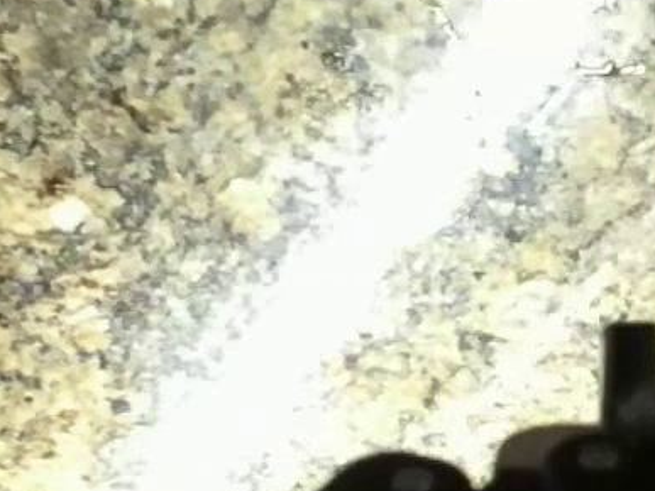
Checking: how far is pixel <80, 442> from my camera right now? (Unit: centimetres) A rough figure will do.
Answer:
56
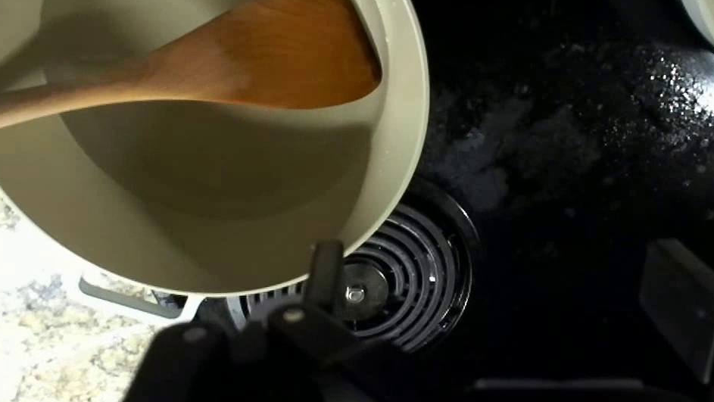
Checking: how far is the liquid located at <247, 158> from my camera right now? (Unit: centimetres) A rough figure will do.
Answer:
43
